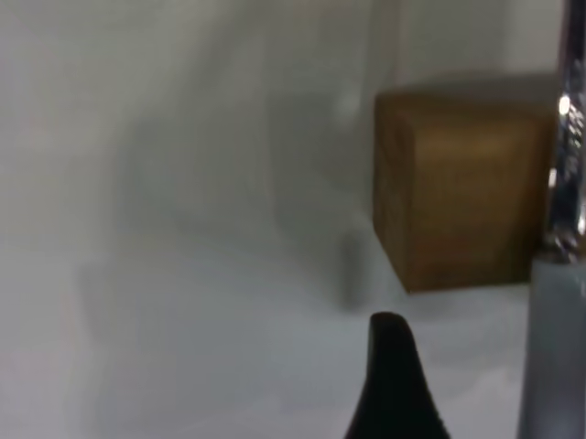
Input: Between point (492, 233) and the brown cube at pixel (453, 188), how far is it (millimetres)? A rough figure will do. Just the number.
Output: 13
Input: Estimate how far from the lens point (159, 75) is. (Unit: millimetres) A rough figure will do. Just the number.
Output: 125
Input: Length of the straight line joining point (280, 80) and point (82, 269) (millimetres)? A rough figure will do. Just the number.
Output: 68
